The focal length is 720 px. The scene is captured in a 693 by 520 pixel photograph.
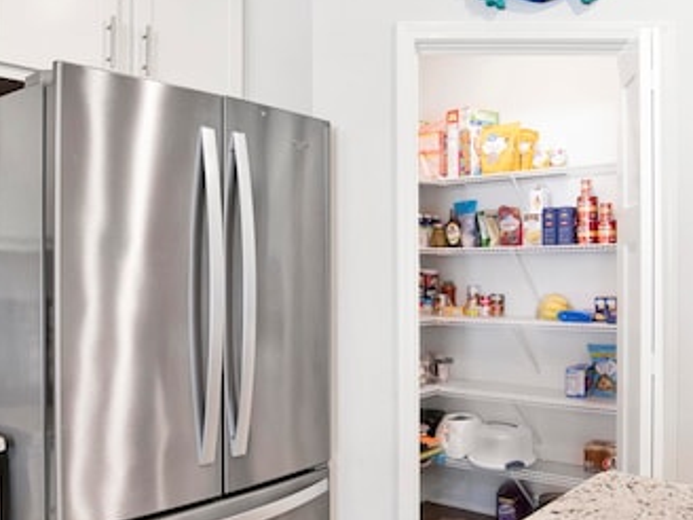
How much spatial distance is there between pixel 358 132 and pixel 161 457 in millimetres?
1215

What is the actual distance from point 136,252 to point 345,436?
1028 mm

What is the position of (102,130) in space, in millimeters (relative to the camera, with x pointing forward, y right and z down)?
(1713, -558, -299)

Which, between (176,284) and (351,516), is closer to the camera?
(176,284)

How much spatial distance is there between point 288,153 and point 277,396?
2.29 ft

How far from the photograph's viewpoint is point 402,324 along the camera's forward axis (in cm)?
238

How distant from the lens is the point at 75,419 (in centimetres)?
166

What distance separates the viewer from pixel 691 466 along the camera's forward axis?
233cm

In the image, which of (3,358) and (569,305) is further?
(569,305)

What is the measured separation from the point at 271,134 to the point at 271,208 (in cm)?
21

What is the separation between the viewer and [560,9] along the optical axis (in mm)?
2352

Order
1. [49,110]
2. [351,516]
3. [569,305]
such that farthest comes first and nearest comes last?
1. [569,305]
2. [351,516]
3. [49,110]

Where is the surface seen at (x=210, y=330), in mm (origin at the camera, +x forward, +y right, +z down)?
(1869, -344, 181)

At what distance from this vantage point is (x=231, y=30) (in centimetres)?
253

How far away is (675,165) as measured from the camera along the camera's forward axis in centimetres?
231

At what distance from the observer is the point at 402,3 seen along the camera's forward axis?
2.41m

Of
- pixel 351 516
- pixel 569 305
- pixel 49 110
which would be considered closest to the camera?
pixel 49 110

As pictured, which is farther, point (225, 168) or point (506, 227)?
point (506, 227)

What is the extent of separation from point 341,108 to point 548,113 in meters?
1.50

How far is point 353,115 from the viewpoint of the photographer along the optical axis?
2.43 metres

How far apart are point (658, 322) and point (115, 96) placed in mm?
1730

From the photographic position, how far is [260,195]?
2.04 meters

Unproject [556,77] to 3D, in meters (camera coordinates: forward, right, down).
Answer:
(3.48, 1.03, -0.90)
